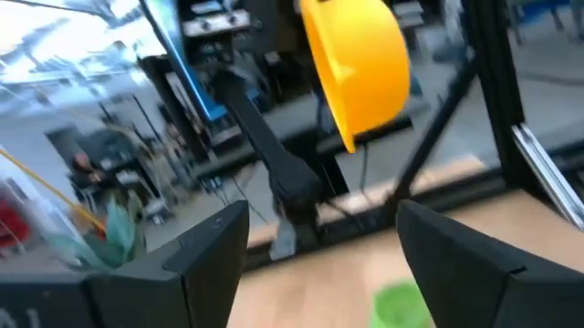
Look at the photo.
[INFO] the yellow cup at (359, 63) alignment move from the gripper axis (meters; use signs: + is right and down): +0.017, -0.054
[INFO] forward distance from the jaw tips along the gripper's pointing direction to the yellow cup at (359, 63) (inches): 1.4
